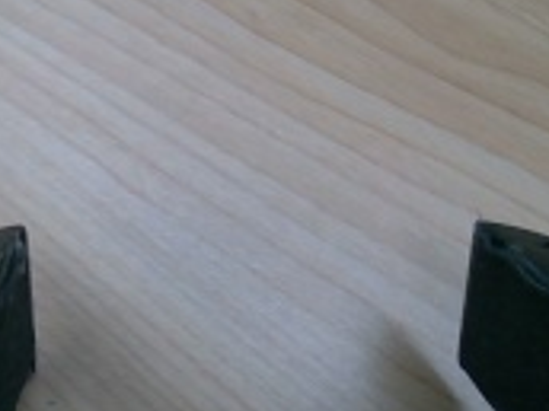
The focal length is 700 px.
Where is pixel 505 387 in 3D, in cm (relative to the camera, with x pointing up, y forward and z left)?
(-2.2, 8.7, -2.8)

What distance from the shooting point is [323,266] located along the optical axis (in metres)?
0.12

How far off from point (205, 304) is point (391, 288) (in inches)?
1.26

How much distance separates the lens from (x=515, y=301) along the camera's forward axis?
0.278 feet

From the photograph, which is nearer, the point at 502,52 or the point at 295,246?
the point at 295,246

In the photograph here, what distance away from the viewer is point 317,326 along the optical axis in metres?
0.12

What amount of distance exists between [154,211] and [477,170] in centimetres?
6.1

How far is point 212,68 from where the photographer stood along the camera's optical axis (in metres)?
0.14

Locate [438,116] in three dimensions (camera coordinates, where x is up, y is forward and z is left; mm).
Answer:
(17, 141, -32)

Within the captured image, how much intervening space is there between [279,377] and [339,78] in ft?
0.21

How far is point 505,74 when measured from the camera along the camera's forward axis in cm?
14.9

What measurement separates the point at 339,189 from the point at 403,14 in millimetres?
47

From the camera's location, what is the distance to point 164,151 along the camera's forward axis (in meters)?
0.13

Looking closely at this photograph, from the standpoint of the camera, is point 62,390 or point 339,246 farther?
point 339,246

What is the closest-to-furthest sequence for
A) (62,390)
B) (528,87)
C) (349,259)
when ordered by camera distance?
(62,390) → (349,259) → (528,87)

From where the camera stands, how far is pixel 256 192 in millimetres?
125

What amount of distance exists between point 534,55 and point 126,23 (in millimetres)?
85

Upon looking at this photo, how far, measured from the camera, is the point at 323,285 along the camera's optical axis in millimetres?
119

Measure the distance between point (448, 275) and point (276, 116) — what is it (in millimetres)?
43

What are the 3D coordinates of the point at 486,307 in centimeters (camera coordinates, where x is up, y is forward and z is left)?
(-1.3, 9.0, -2.6)

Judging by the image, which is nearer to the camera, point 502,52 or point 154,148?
point 154,148

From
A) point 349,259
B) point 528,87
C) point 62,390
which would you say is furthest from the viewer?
point 528,87

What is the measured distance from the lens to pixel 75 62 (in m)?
0.13
